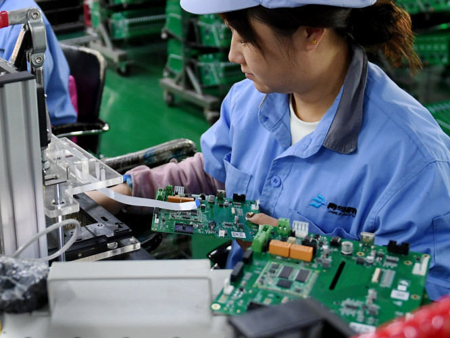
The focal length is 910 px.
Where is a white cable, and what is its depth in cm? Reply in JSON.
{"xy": [148, 201], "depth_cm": 151.5}
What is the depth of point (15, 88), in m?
1.25
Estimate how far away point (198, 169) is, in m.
1.98
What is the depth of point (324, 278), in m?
1.29
